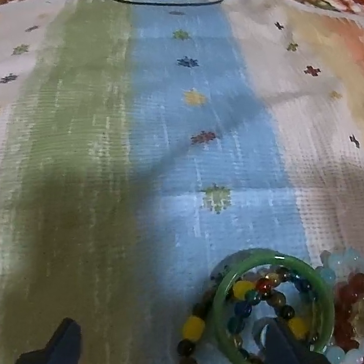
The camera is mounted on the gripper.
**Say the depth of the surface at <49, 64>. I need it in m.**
0.301 m.

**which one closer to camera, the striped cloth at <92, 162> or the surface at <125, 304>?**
The surface at <125, 304>.

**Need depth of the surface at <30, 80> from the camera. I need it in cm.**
28.4 cm.

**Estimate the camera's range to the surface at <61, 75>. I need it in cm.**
28.8 cm.

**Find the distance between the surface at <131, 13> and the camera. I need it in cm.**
38.5 cm.

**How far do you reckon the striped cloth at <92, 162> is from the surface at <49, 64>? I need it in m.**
0.157 m.

